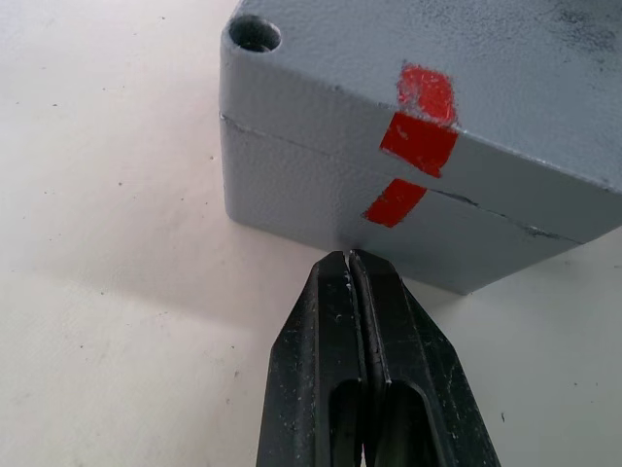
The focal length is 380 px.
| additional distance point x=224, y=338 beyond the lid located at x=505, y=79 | 3cm |
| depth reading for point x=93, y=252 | 9cm |
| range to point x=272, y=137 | 6cm |
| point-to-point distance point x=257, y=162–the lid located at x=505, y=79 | 4cm |
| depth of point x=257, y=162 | 7cm |
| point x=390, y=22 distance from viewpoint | 6cm |
